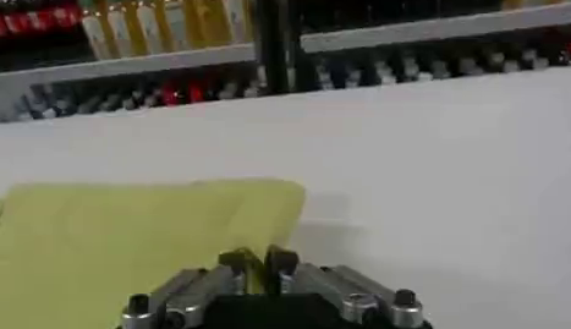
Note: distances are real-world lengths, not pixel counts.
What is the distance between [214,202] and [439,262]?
0.487 ft

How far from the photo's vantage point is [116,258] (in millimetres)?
258

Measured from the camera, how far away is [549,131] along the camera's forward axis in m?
0.365

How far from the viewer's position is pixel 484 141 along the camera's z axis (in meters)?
0.362

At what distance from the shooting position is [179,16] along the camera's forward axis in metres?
0.950

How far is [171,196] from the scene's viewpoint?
0.293m

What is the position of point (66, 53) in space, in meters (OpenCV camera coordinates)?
(-0.572, -0.291, 1.013)

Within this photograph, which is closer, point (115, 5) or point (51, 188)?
point (51, 188)

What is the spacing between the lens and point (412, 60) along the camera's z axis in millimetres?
1084

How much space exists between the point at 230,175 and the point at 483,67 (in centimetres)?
92.1

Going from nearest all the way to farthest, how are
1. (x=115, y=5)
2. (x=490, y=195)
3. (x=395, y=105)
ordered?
(x=490, y=195), (x=395, y=105), (x=115, y=5)

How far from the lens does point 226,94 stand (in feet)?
3.644

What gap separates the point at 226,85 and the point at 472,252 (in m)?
0.981

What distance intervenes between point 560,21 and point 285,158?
807 millimetres

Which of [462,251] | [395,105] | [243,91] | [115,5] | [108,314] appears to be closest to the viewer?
[108,314]

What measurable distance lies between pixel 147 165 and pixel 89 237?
12.3 centimetres

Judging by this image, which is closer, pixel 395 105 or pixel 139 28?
pixel 395 105

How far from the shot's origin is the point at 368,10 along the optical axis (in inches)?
36.70

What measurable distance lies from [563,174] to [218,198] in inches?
9.93

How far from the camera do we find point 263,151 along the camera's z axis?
38.8cm

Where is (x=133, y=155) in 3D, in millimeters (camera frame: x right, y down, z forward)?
(-157, -9, 406)

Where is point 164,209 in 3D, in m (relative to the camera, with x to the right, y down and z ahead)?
(-0.088, 0.033, 0.285)

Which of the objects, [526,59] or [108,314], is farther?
[526,59]
